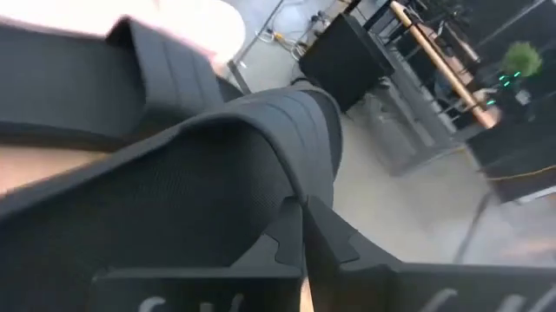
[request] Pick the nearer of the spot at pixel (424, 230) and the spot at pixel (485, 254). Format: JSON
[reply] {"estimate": "spot at pixel (424, 230)"}
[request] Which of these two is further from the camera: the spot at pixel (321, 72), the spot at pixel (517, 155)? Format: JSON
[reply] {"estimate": "spot at pixel (517, 155)"}
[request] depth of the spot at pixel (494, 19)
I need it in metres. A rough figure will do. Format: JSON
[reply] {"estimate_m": 2.7}
